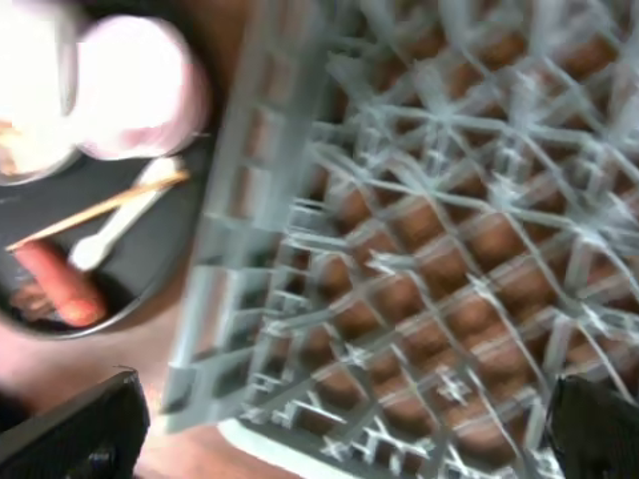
**Question:** From the camera's point of view, is the point at [64, 293] more than 79 centimetres away? Answer yes or no.
**Answer:** No.

**Question:** Give me the depth of the point at [586, 422]. Write numbers in words.
**Answer:** Eight centimetres.

**Question:** The point at [208, 439] or the point at [430, 79], farther from camera?
**Answer:** The point at [208, 439].

**Question:** What distance separates the point at [366, 109] from the camera? Write numbers in words.
**Answer:** Thirty-two centimetres.

**Question:** Tell me the distance between the camera and the point at [124, 323]. Write numbers in words.
**Answer:** Forty-three centimetres.

